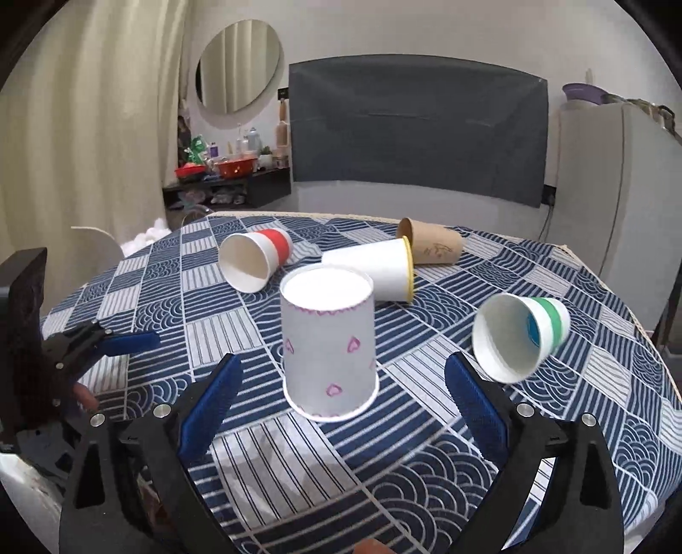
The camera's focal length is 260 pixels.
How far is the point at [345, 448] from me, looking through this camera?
Around 14.5 centimetres
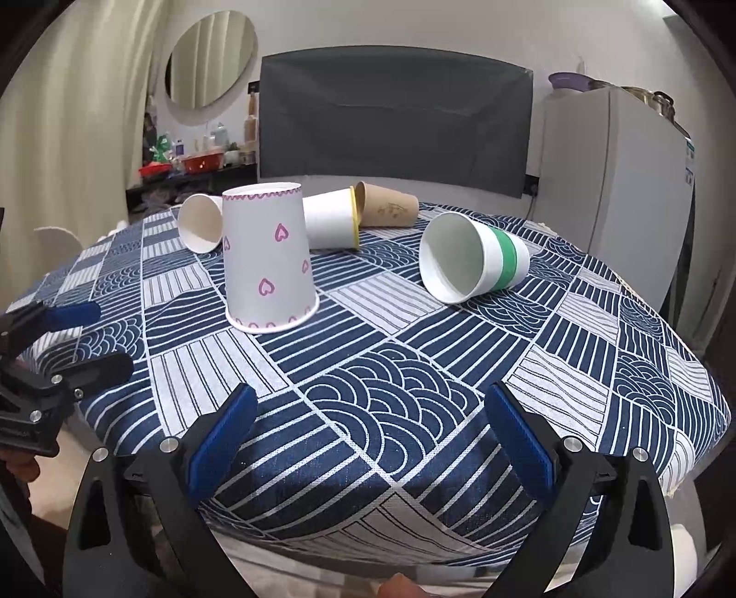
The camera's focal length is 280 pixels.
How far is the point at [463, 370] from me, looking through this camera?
Around 16.1 centimetres
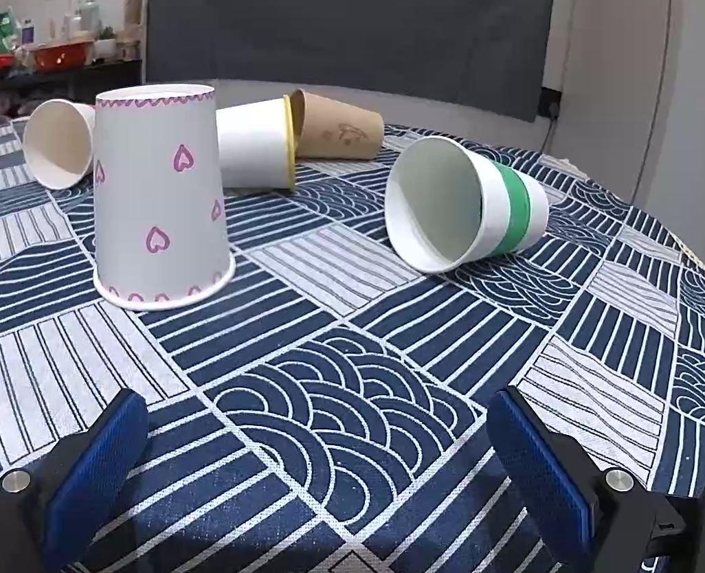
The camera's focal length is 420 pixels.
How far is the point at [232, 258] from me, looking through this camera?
Around 20.9 centimetres
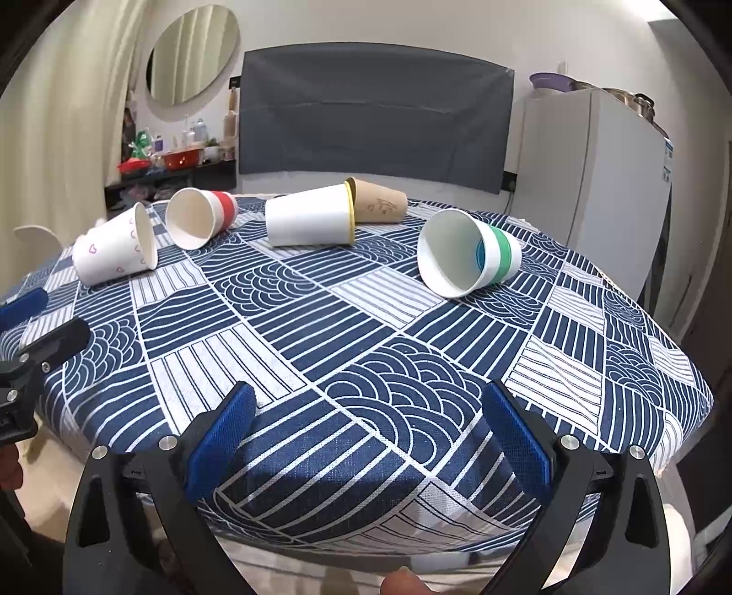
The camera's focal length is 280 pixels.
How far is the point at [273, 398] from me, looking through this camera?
Around 12.9 centimetres
